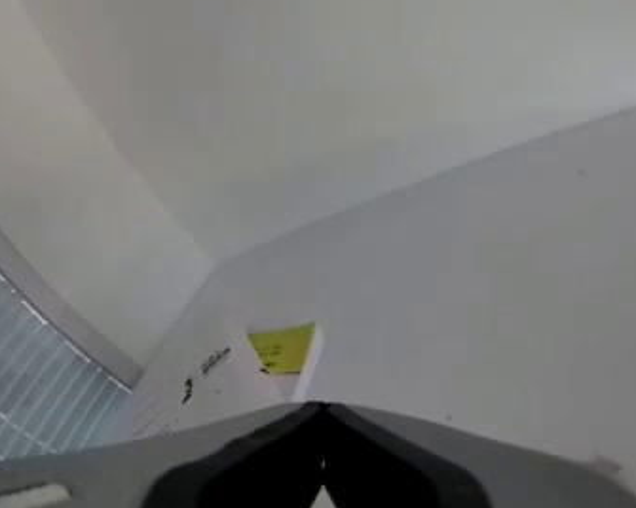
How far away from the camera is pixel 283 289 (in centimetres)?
39.0

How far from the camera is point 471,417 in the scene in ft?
0.515

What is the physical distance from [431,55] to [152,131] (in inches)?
16.78

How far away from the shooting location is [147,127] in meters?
0.416

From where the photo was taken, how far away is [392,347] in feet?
0.765

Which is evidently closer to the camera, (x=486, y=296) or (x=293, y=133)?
(x=486, y=296)

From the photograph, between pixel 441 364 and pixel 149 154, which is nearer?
pixel 441 364

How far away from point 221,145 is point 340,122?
18.5 centimetres

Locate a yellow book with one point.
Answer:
(281, 347)

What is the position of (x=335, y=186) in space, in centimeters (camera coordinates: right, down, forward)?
(2.6, -10.3, 43.0)

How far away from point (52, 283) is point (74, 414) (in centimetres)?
19.9

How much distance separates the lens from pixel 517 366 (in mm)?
164

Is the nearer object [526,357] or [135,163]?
[526,357]

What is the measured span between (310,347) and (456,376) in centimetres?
13.2

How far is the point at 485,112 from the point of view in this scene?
0.315 metres

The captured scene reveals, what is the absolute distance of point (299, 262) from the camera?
41.9cm

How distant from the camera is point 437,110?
1.082ft

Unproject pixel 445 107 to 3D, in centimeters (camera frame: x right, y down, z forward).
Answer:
(15.9, -18.7, 32.4)
